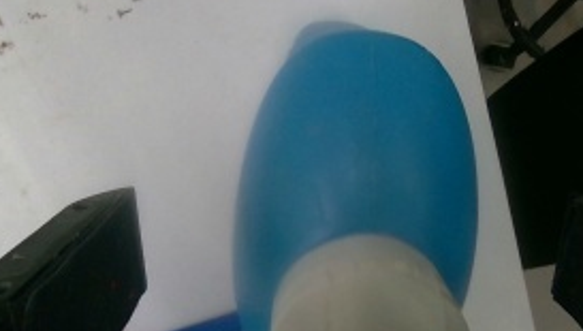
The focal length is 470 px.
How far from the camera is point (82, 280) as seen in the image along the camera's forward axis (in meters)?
0.074

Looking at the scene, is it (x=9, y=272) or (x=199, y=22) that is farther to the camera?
(x=199, y=22)

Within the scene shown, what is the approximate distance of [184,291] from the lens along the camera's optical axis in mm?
283

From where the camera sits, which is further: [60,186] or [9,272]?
[60,186]

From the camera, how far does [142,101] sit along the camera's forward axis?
25.1 centimetres

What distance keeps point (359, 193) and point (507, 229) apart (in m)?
0.226

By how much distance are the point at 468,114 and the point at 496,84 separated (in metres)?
0.676

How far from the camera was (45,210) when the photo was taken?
27.0 cm

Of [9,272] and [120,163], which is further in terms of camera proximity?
[120,163]

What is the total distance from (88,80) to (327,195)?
205 mm

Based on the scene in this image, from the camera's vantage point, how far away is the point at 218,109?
0.828ft

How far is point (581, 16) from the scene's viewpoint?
2.583 ft

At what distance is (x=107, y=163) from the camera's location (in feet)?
0.858

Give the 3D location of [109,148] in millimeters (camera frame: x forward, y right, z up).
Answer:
(259, -100, 9)

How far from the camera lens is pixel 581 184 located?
37.6cm

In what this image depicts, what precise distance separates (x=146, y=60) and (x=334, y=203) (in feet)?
0.626

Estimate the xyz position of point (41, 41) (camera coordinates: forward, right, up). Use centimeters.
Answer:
(24.2, -12.9, 6.4)
